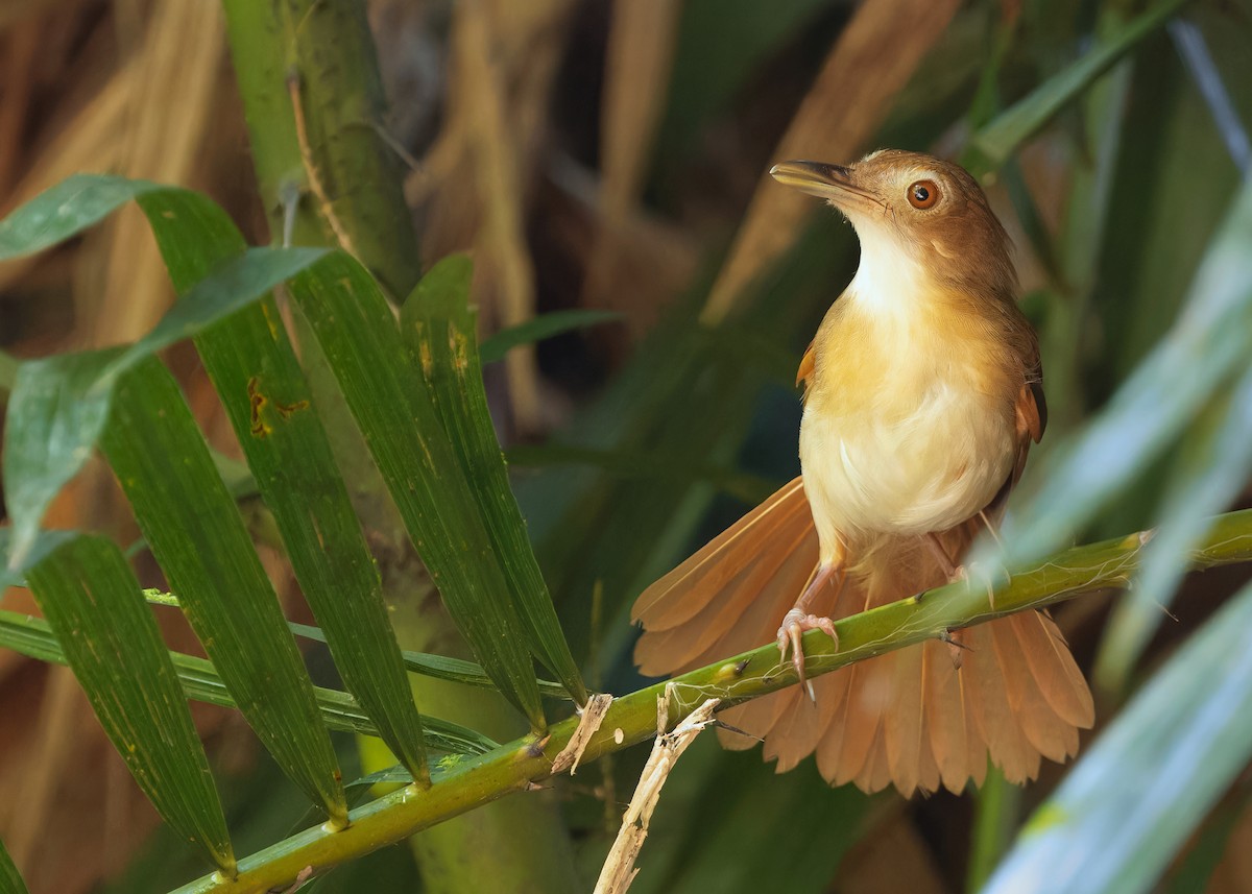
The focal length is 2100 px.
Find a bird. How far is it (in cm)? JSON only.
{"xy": [893, 510], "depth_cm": 53.5}
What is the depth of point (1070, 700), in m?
0.503
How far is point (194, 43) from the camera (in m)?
0.665
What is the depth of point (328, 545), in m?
0.398
